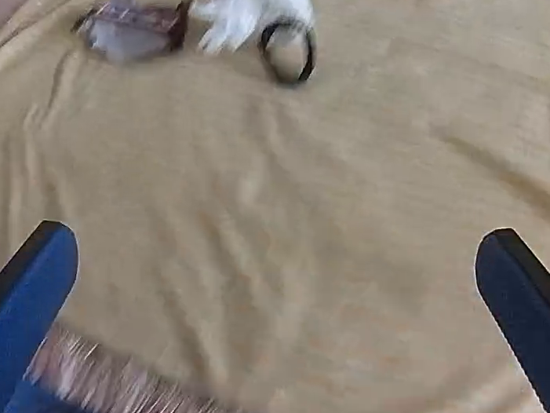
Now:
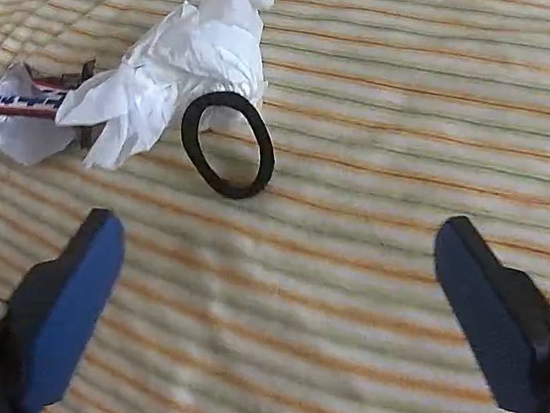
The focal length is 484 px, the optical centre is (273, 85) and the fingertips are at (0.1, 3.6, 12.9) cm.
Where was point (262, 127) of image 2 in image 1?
[311, 44]
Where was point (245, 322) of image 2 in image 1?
[292, 146]
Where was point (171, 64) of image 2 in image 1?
[258, 1]
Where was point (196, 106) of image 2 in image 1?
[272, 25]
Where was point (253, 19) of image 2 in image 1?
out of view
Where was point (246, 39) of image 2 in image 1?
out of view
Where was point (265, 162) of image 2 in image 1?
[309, 64]
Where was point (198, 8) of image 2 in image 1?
out of view
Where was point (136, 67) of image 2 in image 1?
out of view
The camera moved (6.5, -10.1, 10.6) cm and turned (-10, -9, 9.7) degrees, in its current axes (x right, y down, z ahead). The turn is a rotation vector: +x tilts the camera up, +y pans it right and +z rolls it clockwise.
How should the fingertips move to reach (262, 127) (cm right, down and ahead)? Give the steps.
Match in image 1: (311, 44)
Lens distortion: small
Corrected for the turn = (311, 44) rotated by (10, 9, -9.7) degrees = (376, -58)
Shift in y = -58 - 127 = -185 px
Pixels from centre = -58 - 85 = -143 px
Depth = (focal length * move down - pixels from centre * move ahead) / shift = (484 * (-10.1) - (-143) * 10.6) / (-185) = (-4888.4 - (-1515.8)) / (-185) = -3372.6 / (-185) = 18.2 cm
Right of the camera = (x - centre x) * depth / focal length = (262 - 273) * 18.2 / 484 = -0.4 cm
Down from the camera = (y - centre y) * depth / focal length = (127 - 85) * 18.2 / 484 = 1.6 cm
Offset = (right, down, depth) - fingertips = (-0.4, 1.6, 18.2) - (0.1, 3.6, 12.9) = (-0.5, -2.0, 5.3) cm
Would closing now pinch that exact spot? no
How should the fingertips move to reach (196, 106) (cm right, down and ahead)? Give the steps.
Match in image 1: (272, 25)
Lens distortion: small
Corrected for the turn = (272, 25) rotated by (10, 9, -9.7) degrees = (332, -70)
Shift in y = -70 - 106 = -176 px
Pixels from centre = -70 - 85 = -155 px
Depth = (focal length * move down - pixels from centre * move ahead) / shift = (484 * (-10.1) - (-155) * 10.6) / (-176) = (-4888.4 - (-1643)) / (-176) = -3245.4 / (-176) = 18.4 cm
Right of the camera = (x - centre x) * depth / focal length = (196 - 273) * 18.4 / 484 = -2.9 cm
Down from the camera = (y - centre y) * depth / focal length = (106 - 85) * 18.4 / 484 = 0.8 cm
Offset = (right, down, depth) - fingertips = (-2.9, 0.8, 18.4) - (0.1, 3.6, 12.9) = (-3.0, -2.8, 5.5) cm
Would closing now pinch that exact spot? no
